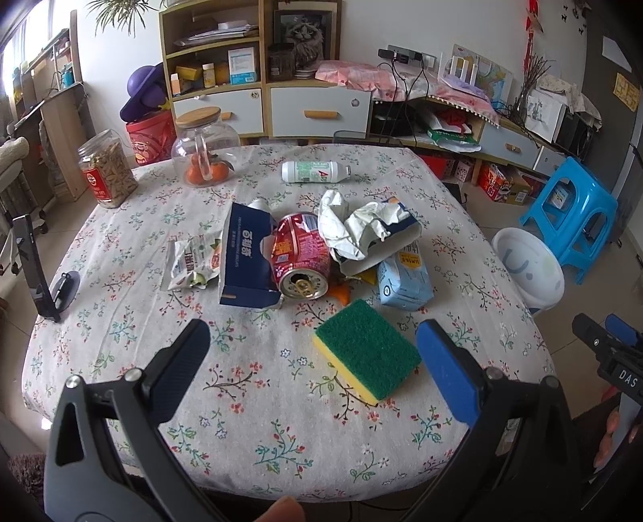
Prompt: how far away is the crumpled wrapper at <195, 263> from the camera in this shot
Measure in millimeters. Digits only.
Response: 282

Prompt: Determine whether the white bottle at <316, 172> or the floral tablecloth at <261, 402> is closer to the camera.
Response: floral tablecloth

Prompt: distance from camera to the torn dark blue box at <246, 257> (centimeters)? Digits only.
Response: 23.4

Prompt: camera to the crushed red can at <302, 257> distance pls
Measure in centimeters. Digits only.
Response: 24.3

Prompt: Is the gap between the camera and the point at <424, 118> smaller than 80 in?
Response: yes

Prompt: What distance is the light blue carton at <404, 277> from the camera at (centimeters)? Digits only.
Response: 23.3

